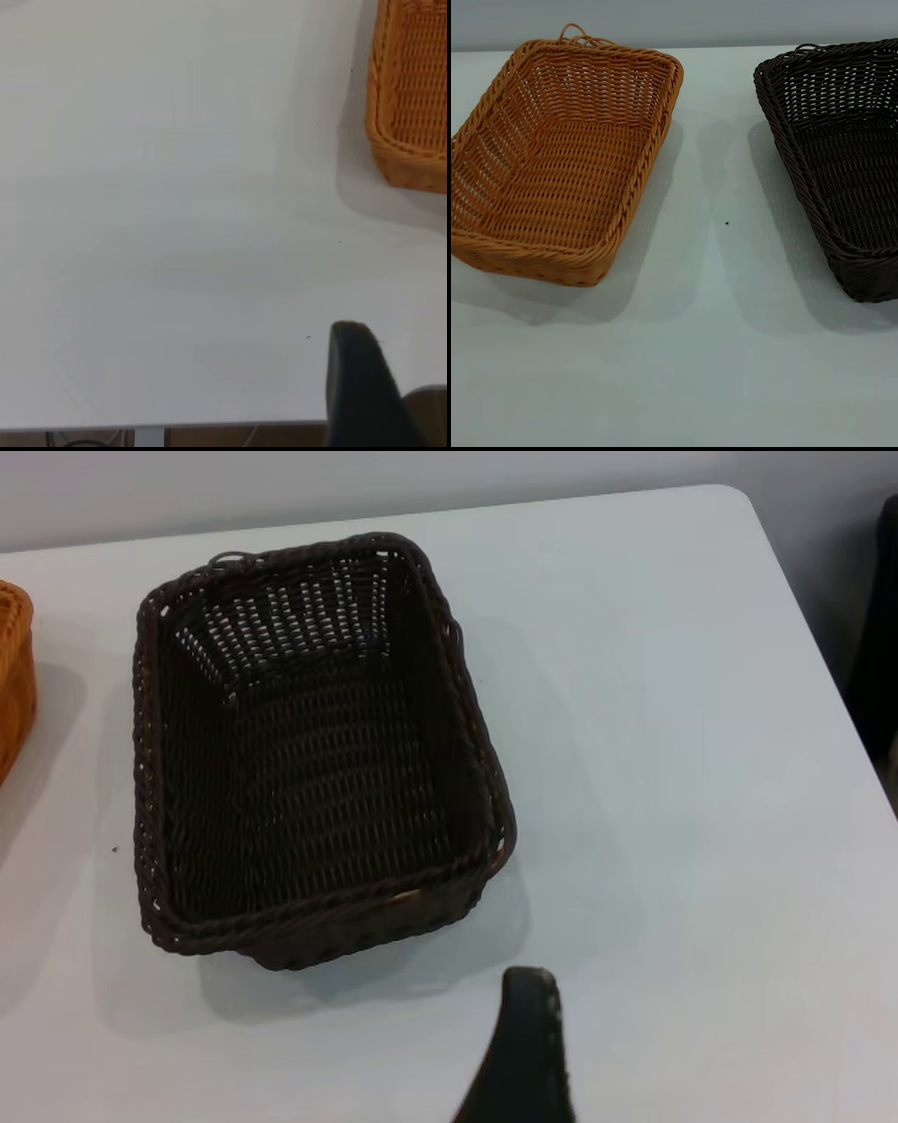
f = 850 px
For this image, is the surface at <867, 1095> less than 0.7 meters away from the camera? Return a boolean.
True
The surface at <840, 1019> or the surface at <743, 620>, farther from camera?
The surface at <743, 620>
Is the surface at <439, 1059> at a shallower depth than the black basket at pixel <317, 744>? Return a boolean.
True
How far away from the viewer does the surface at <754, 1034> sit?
About 0.503 meters
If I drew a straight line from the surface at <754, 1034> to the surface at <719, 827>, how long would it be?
About 0.142 meters
